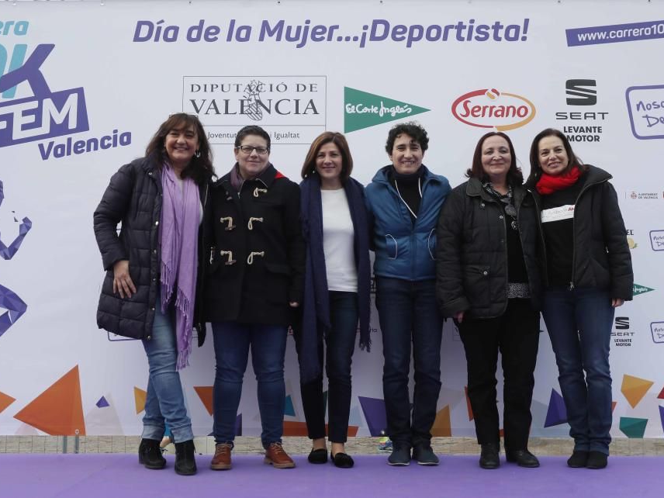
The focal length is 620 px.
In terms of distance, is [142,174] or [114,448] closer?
[142,174]

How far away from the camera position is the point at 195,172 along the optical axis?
2.81m

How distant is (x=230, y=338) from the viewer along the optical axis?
8.85 feet

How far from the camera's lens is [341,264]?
110 inches

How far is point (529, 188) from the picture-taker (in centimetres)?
282

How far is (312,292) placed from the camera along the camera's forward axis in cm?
271

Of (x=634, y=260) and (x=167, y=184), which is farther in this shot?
(x=634, y=260)

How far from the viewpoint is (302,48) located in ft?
11.1

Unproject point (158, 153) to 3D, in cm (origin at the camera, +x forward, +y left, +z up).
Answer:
(276, 77, 42)

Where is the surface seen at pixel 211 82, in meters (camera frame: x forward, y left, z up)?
(3.37, 0.65, 0.90)

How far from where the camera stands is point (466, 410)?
10.6 ft

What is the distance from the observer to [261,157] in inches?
109

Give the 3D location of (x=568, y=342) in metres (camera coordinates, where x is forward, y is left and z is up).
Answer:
(2.75, -1.06, -0.42)

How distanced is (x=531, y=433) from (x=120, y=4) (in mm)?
3205

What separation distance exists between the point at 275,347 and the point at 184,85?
5.15 feet

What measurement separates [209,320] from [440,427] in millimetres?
1386

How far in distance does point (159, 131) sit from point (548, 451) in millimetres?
2497

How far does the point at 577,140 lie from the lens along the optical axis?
3296 mm

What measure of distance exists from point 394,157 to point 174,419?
4.99 feet

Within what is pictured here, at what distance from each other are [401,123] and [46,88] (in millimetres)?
1936
